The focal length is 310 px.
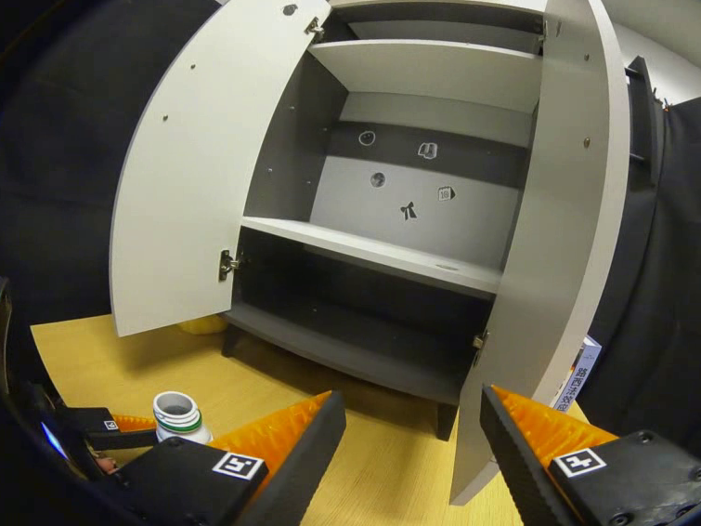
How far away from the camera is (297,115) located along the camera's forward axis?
575 mm

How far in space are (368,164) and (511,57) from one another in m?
0.438

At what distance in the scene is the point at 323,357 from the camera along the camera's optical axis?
1.784 ft

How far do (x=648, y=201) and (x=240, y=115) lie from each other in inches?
50.24

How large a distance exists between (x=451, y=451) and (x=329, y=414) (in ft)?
1.714

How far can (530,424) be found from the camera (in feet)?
0.281

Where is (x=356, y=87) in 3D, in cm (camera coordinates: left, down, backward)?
(0.7, -52.8, -66.9)

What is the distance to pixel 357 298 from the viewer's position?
0.789 meters

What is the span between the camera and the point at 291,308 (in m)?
0.725

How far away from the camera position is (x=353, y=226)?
726 mm

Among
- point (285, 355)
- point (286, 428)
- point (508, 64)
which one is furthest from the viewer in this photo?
point (285, 355)

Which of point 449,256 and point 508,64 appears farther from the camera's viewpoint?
point 449,256

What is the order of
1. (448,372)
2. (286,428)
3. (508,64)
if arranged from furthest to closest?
(448,372)
(508,64)
(286,428)

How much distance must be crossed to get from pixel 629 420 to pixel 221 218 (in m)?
1.336

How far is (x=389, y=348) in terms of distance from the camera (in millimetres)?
621

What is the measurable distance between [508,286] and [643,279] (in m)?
0.858

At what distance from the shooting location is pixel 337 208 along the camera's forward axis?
739 millimetres

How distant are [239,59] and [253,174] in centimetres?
25.5

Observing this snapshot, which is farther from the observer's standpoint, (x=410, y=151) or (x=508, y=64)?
(x=410, y=151)

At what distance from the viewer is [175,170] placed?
1.255ft

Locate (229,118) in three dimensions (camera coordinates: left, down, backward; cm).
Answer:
(22.0, -27.2, -42.4)

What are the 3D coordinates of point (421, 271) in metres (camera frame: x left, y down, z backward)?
(-0.105, 0.015, -0.430)

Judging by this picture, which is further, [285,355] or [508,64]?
[285,355]
